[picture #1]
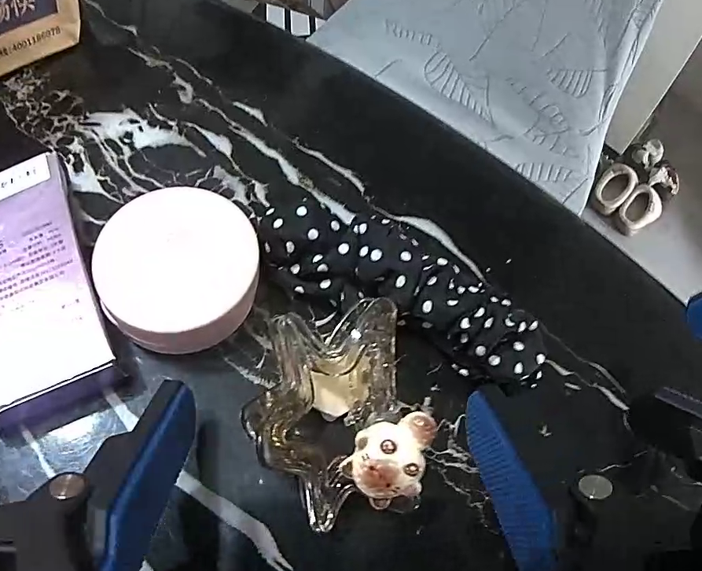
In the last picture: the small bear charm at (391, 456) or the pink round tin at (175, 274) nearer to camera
The small bear charm.

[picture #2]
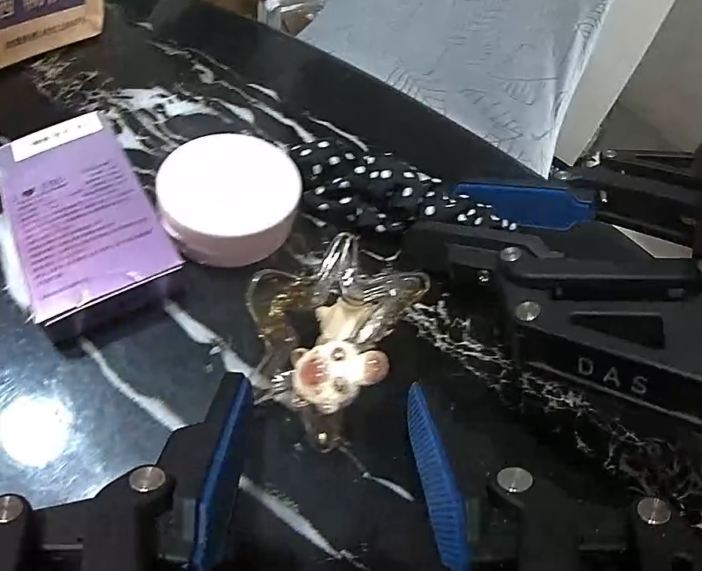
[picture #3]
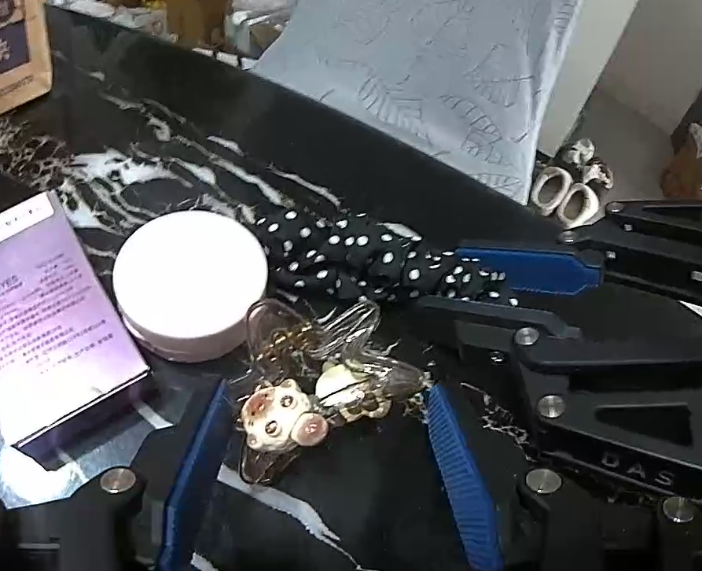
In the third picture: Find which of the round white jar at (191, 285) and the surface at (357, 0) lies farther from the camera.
The surface at (357, 0).

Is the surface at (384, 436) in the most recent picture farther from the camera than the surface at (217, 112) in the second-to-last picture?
No.

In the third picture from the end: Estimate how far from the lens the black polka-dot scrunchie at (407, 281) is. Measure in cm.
Roughly 14.0 cm.

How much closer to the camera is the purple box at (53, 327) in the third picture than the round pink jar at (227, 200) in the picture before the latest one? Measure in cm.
2.4 cm.

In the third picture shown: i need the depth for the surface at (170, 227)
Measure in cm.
Roughly 15.4 cm.

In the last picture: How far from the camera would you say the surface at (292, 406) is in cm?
Roughly 11.9 cm.

